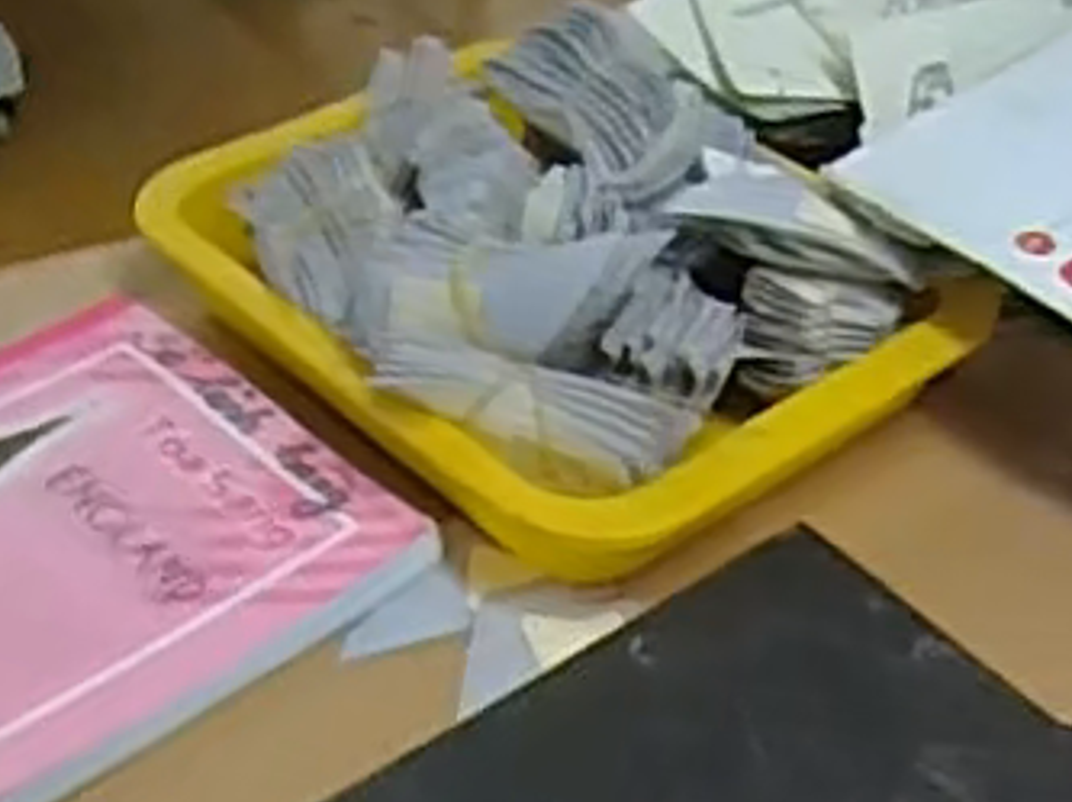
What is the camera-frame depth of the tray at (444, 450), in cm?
61.6
